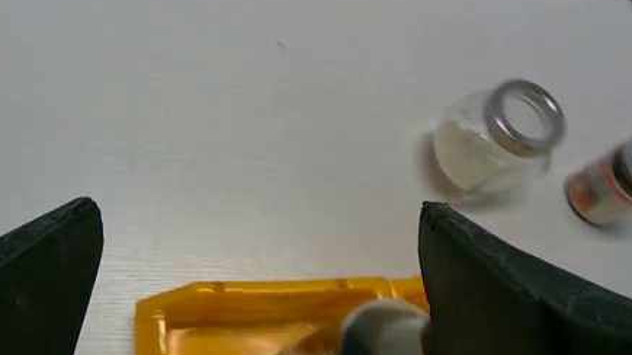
Q: Along the line the hand is pointing, how far ahead of the fingertips does the silver-lidded jar at (497, 134) lie in cm?
A: 22.8 cm
Q: how far left-right is the silver-lidded jar at (497, 134) relative to the hand
Report lengths in cm.
A: 18.7 cm right
